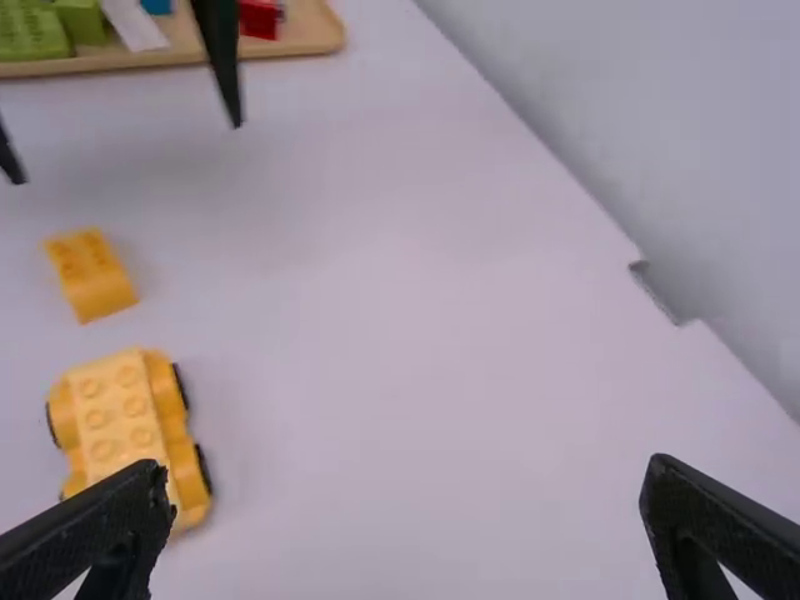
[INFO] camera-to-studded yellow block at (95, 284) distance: 0.282 meters
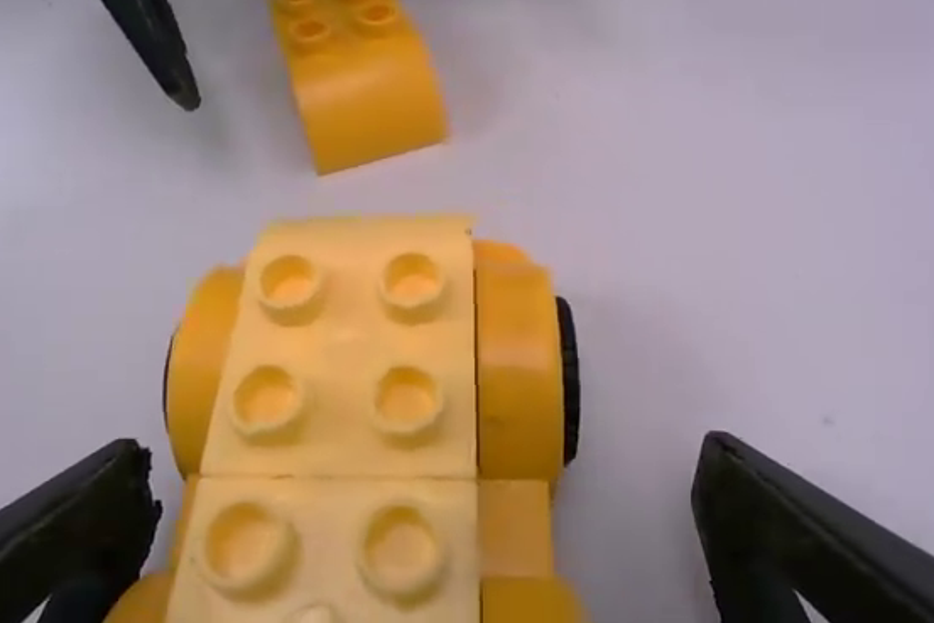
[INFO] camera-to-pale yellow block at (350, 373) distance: 0.080 meters
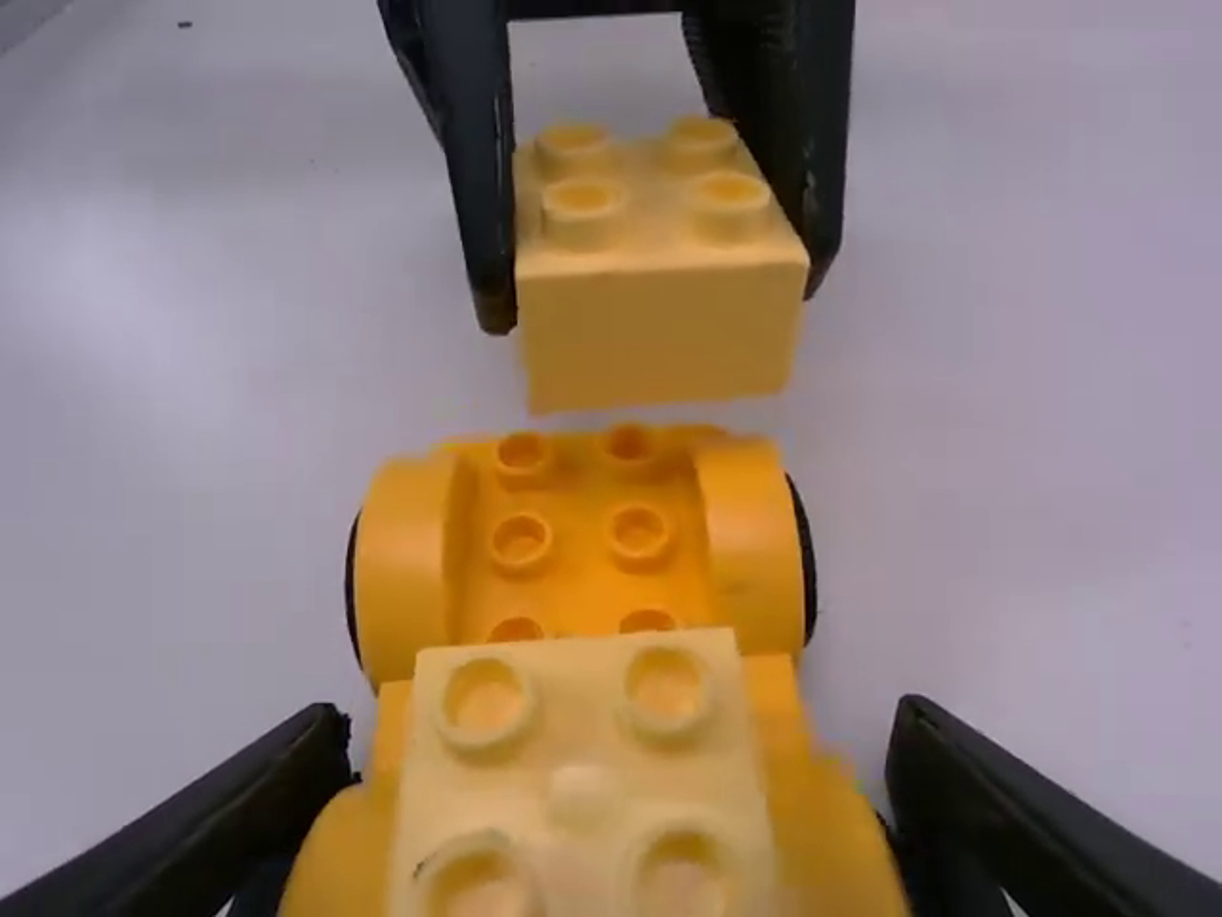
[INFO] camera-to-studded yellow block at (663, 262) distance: 0.082 meters
